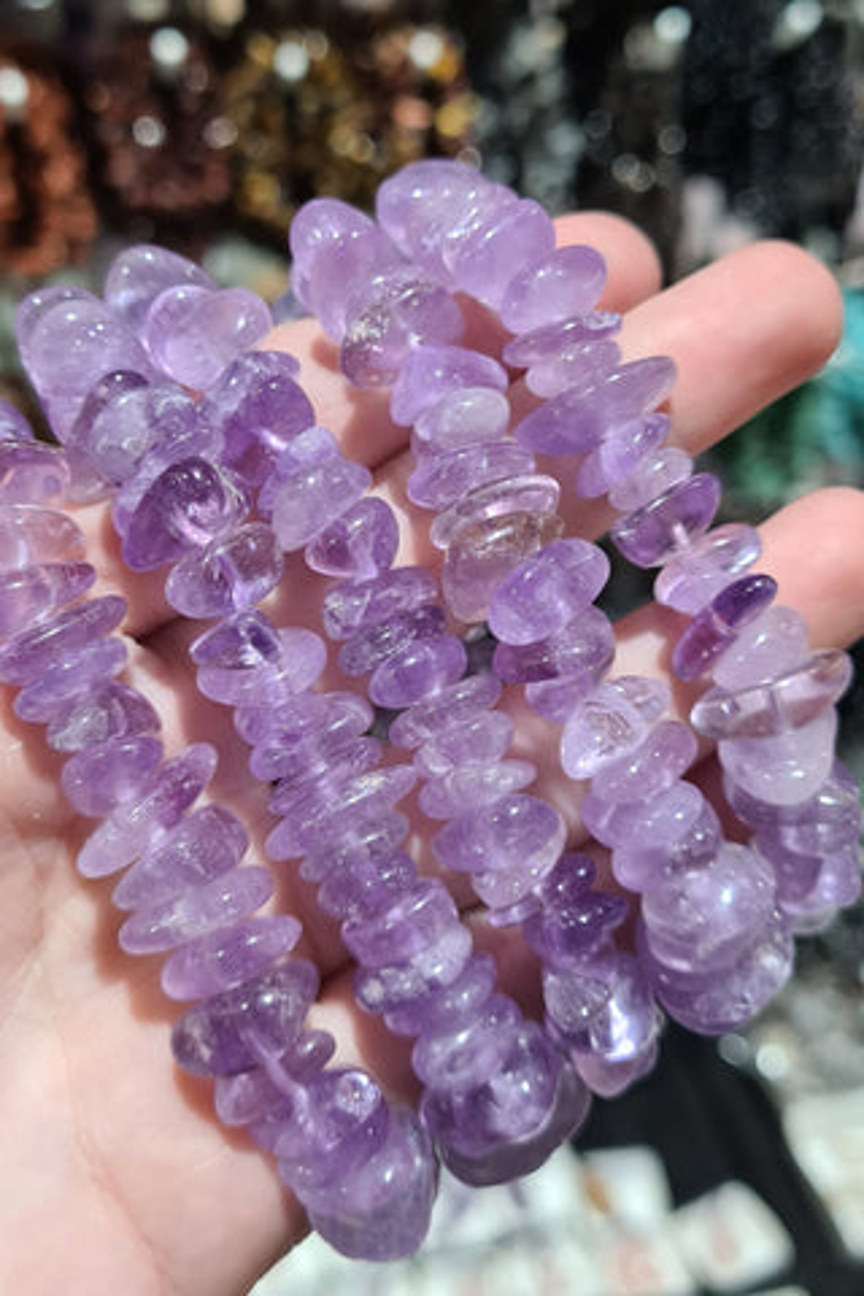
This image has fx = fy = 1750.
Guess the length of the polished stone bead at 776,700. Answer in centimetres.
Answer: around 1.7 cm
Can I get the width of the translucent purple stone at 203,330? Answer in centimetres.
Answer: around 1.4 cm
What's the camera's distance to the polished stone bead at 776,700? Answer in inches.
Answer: around 6.9 in
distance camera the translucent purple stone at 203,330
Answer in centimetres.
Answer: around 19.4 cm
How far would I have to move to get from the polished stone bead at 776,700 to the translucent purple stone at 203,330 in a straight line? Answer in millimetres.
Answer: around 75 mm
